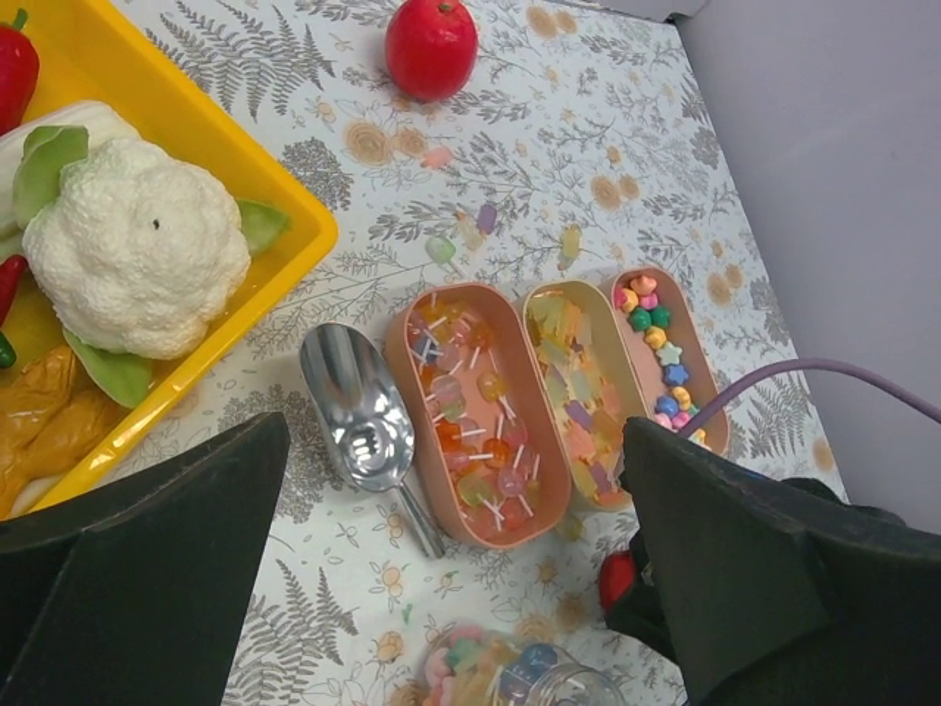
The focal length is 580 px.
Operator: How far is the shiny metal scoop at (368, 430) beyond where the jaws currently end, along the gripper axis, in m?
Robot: 0.114m
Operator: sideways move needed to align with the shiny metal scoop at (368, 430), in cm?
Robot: Left: 5.6cm
